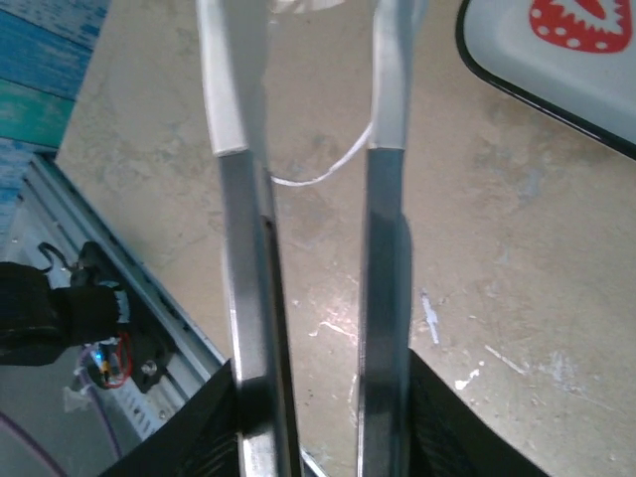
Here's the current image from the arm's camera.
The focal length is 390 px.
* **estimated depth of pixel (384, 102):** 8.3 centimeters
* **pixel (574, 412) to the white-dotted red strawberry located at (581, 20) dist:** 22.4 centimeters
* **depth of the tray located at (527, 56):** 23.5 centimeters
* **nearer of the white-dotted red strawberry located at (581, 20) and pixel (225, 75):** Pixel (225, 75)
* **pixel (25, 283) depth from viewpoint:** 35.2 centimeters
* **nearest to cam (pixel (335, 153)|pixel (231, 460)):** Pixel (231, 460)
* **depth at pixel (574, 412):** 21.8 centimeters
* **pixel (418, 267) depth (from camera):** 26.9 centimeters
